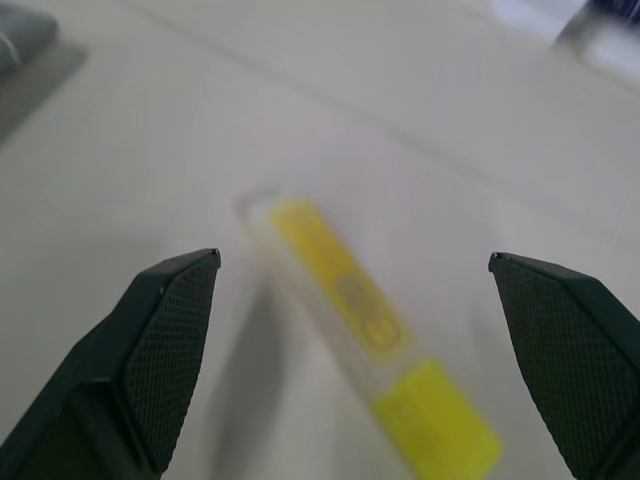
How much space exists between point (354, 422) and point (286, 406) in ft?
0.072

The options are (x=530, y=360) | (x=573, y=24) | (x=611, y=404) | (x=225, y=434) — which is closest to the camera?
(x=611, y=404)

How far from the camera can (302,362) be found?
5.09 inches

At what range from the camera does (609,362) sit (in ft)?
0.200

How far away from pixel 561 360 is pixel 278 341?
83mm

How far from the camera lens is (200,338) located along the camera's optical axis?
0.087 metres

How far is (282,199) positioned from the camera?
0.167 m

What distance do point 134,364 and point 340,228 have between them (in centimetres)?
11.7

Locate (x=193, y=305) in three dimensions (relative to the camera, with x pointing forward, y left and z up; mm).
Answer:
(83, 26, -14)

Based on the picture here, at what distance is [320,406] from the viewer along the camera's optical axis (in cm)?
12.3

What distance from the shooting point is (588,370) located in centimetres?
6.5

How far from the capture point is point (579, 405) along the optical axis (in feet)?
0.221

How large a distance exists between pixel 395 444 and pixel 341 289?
54mm

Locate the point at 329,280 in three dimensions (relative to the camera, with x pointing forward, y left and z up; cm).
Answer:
(15.0, -0.5, -1.5)

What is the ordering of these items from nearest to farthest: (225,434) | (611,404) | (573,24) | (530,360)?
(611,404) → (530,360) → (225,434) → (573,24)

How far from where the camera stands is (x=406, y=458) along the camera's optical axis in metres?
0.120

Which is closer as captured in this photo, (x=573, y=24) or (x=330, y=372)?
(x=330, y=372)

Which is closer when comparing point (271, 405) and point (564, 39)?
point (271, 405)

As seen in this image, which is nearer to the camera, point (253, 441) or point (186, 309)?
point (186, 309)

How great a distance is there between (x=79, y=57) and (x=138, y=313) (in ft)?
0.585

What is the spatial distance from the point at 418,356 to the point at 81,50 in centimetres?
20.7

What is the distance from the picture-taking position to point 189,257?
94 mm

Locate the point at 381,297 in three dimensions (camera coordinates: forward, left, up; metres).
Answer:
(0.152, -0.025, -0.022)
